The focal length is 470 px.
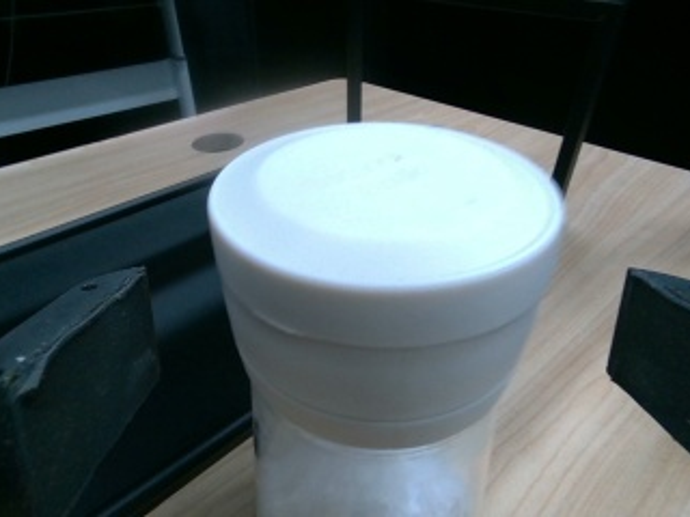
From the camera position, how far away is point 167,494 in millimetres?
178

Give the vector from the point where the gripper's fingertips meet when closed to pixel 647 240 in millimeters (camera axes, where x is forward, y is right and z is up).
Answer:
(193, 190, 20)

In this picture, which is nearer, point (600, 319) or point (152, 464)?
point (152, 464)

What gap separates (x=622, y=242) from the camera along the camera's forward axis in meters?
0.305

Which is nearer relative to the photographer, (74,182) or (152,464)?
(152,464)

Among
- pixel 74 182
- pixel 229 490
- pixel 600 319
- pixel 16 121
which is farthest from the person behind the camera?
pixel 16 121

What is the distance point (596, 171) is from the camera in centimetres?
38.9

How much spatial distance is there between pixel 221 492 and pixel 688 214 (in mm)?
351

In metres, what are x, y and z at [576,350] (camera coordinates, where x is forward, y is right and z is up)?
(0.232, 0.114, -0.045)

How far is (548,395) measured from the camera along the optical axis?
0.211 metres

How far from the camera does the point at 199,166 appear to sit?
0.392 m

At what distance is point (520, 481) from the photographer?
18.5cm

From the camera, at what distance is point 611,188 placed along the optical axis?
0.364 metres

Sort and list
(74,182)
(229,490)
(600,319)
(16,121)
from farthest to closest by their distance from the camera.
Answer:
(16,121) > (74,182) > (600,319) > (229,490)

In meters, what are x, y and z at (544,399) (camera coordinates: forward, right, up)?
(0.210, 0.089, -0.063)

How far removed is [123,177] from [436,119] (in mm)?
311

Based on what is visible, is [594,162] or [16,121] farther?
[16,121]

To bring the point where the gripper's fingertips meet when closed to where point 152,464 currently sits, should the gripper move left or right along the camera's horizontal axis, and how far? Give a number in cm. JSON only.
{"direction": "left", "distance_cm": 8.3}

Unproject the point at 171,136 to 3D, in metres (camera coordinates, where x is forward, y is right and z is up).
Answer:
(0.441, -0.165, 0.116)

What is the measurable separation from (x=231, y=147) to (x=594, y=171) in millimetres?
313

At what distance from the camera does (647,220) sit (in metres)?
0.326

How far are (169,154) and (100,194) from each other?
83 millimetres

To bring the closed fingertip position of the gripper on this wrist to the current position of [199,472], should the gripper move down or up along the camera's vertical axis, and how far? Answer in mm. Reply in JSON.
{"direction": "down", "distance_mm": 78}

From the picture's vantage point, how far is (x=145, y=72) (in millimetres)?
1354

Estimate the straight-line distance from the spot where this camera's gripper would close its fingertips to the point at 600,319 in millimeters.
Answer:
187

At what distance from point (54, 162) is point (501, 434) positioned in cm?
39.8

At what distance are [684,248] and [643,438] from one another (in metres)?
0.160
